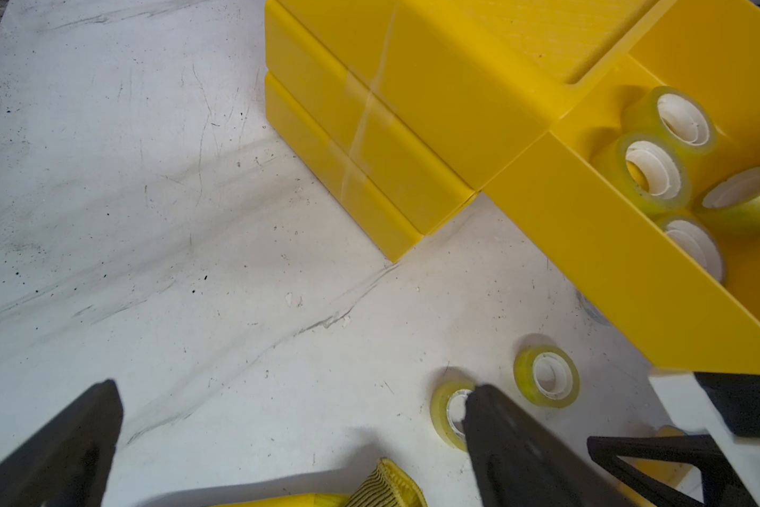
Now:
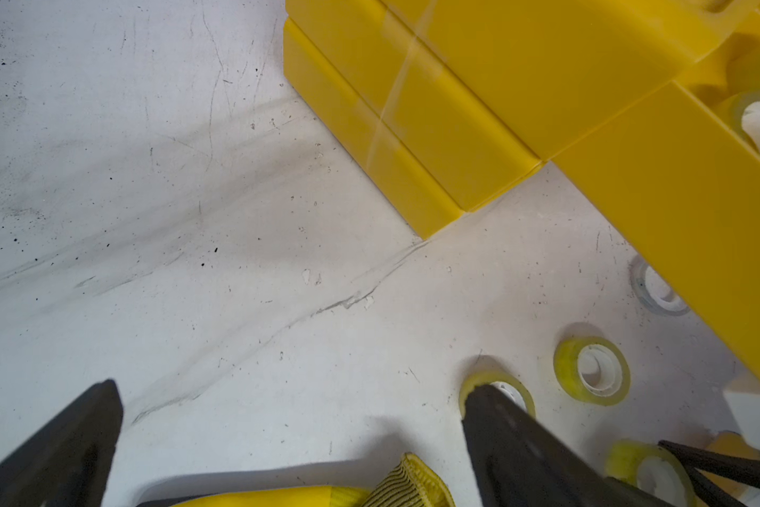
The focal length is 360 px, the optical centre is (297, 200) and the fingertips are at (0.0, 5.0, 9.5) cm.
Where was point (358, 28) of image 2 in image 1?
[326, 83]
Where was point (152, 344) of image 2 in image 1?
[146, 367]
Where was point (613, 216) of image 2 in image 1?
[534, 236]
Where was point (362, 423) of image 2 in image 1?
[342, 434]
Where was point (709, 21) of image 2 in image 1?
[567, 90]
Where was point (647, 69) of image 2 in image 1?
[530, 123]
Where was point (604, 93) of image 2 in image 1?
[507, 139]
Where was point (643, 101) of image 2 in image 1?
[535, 146]
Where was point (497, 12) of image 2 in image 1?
[428, 78]
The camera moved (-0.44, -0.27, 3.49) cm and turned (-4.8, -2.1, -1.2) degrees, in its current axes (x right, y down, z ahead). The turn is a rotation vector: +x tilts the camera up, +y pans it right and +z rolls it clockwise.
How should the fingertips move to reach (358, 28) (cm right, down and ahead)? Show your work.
Match in image 1: (326, 83)
Lens distortion: small, but non-square pixels can throw off triangulation
Estimated depth: about 22.6 cm
Right of the camera: about 3.8 cm
Down from the camera: about -10.1 cm
From the fingertips = (right, down, depth) - fingertips = (3.8, -10.1, 22.6) - (0.0, 5.0, 9.5) = (3.8, -15.1, 13.1) cm
Is that point where the fingertips would close? no
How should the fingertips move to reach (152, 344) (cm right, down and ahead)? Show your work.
Match in image 1: (146, 367)
Lens distortion: small, but non-square pixels can throw off triangulation
Estimated depth: about 28.1 cm
Right of the camera: about -11.3 cm
Down from the camera: about 10.5 cm
From the fingertips = (right, down, depth) - fingertips = (-11.3, 10.5, 28.1) - (0.0, 5.0, 9.5) = (-11.3, 5.5, 18.6) cm
Is that point where the fingertips would close? no
